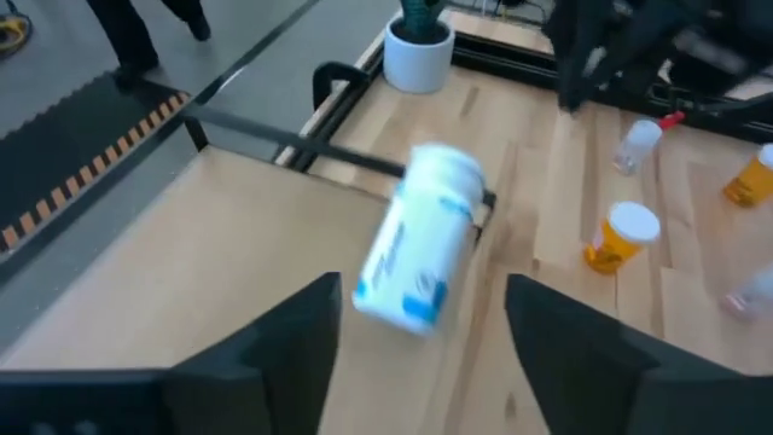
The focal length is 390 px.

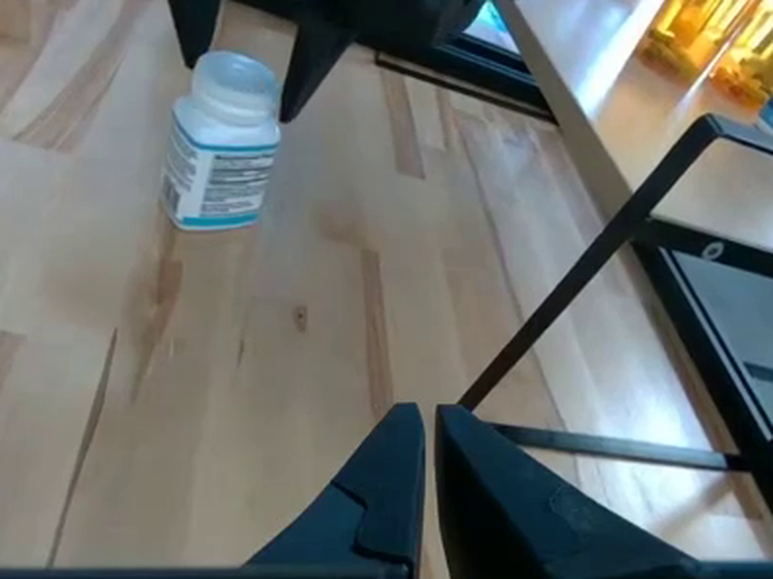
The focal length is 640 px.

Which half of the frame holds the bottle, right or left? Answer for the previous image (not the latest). right
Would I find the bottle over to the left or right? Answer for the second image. left
